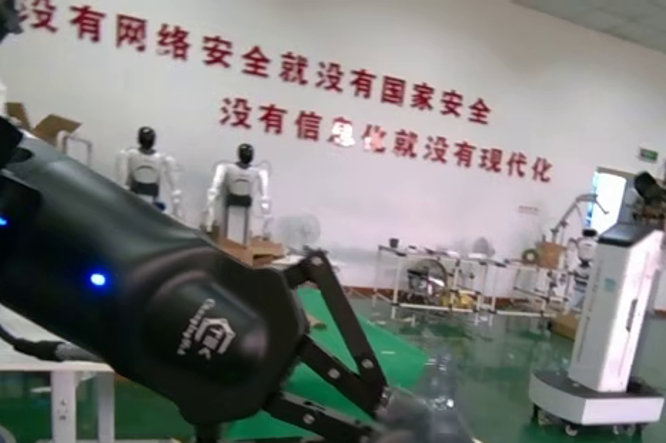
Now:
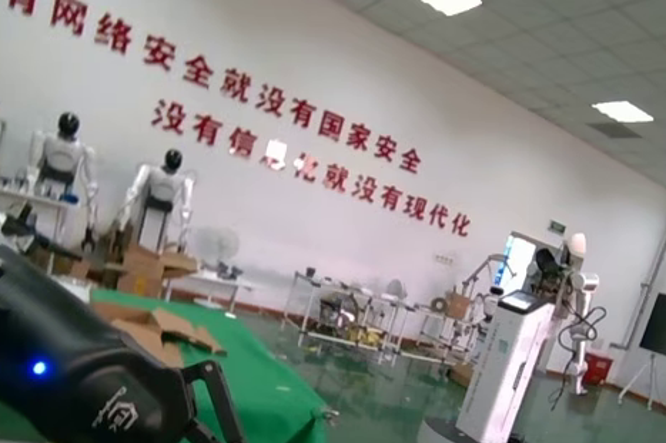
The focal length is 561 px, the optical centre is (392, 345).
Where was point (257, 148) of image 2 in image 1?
[323, 128]
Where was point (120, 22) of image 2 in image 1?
[177, 29]
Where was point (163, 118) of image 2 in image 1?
[230, 116]
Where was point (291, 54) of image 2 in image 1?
[343, 25]
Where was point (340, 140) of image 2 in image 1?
[404, 104]
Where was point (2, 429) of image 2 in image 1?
[133, 429]
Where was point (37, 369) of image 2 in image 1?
[95, 281]
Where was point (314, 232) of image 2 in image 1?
[391, 203]
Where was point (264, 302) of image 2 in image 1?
[353, 281]
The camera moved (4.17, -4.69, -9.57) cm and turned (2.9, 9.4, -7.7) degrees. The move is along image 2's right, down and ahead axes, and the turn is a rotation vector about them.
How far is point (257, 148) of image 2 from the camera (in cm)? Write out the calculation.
Same point in image 1: (323, 128)
Lens distortion: small
Without the rotation = (323, 128) rotated by (-2.9, -9.4, 7.7) degrees = (258, 141)
Parallax in y = 141 - 148 = -7 px, too small to triangulate
Depth ≈ 605.6 cm
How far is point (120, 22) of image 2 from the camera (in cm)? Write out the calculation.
Same point in image 1: (177, 29)
Lens distortion: small
Without the rotation = (177, 29) rotated by (-2.9, -9.4, 7.7) degrees = (118, 11)
Parallax in y = 11 - 22 = -11 px
Pixels from centre = 11 - 345 = -334 px
Depth = (focal length · move down - pixels from centre · move ahead) / parallax = (561 · (-4.69) - (-334) · (-9.57)) / (-11) = (-2631.09 - 3196.38) / (-11) = -5827.47 / (-11) = 529.8 cm
